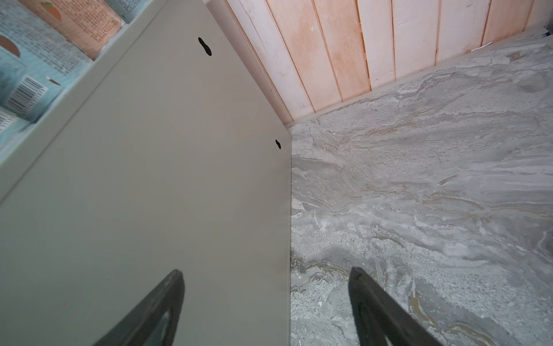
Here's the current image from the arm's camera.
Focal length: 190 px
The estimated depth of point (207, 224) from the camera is 0.205 m.
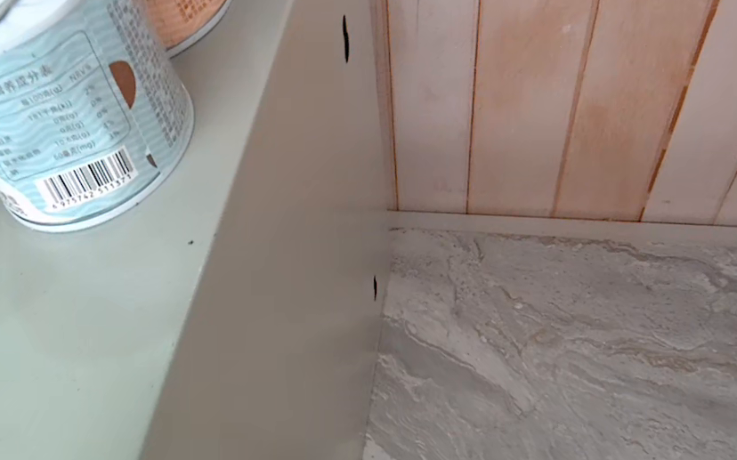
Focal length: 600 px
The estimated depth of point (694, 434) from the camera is 0.490 m.
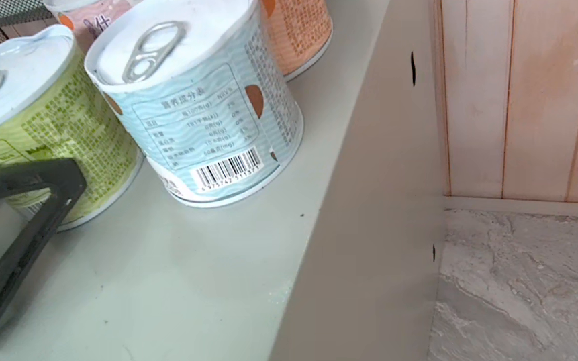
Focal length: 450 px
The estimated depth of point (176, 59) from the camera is 0.166 m.
